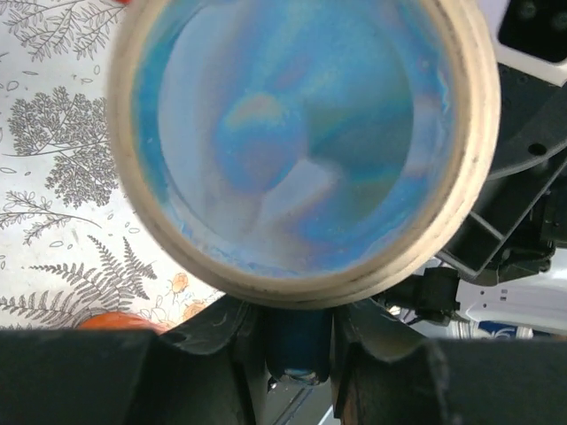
<question>Estimate the real-world distance between the spot at (438, 291) and the spot at (255, 163). (in mm) Number only.</question>
<answer>539</answer>
<question>Quick check: how far is the spot at (401, 112) from the spot at (247, 318)? (in mm) Number only.</question>
<answer>57</answer>
<question>in the picture how much farther away the spot at (537, 57) is than the spot at (452, 50)
(in mm) Number only.</question>
<answer>125</answer>
<question>What's the distance to the spot at (438, 291) from the camera position? (in mm) Number only.</question>
<answer>556</answer>
